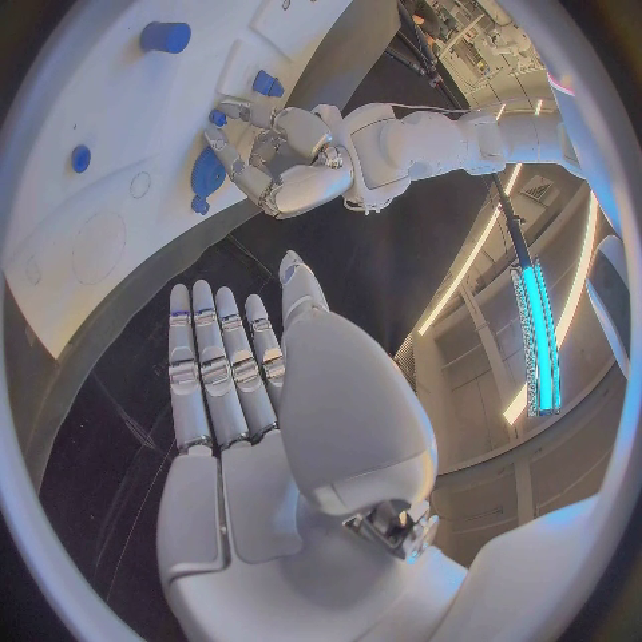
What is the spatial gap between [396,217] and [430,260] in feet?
1.035

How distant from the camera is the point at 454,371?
7.834 feet

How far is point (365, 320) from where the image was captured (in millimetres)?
1159

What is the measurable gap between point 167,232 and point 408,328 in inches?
51.59

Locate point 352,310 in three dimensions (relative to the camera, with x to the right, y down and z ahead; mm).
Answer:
(237, -46, 1110)

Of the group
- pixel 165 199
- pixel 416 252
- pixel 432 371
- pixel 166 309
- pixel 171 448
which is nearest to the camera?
pixel 165 199

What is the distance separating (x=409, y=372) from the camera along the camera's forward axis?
1620mm

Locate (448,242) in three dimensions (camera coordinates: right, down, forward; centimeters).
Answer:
(81.7, -37.8, 88.1)

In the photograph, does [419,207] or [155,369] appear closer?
[155,369]

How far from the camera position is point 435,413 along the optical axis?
1.639 meters

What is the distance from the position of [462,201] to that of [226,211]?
46.07 inches

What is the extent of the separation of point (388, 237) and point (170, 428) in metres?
1.241

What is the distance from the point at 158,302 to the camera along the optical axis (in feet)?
2.137

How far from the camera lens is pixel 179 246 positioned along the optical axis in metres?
0.232

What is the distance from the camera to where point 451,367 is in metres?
2.437

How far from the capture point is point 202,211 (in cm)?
20.8

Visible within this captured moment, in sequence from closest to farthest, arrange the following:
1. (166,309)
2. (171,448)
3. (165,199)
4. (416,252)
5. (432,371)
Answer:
(165,199) → (171,448) → (166,309) → (416,252) → (432,371)

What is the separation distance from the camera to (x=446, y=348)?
2.612 m

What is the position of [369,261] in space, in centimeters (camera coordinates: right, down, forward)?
(31.3, -26.6, 97.2)

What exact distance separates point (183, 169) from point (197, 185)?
2.6 cm

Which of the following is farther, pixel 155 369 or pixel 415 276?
pixel 415 276

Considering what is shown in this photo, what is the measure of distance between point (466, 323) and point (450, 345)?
1.385 ft

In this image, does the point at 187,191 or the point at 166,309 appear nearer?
the point at 187,191
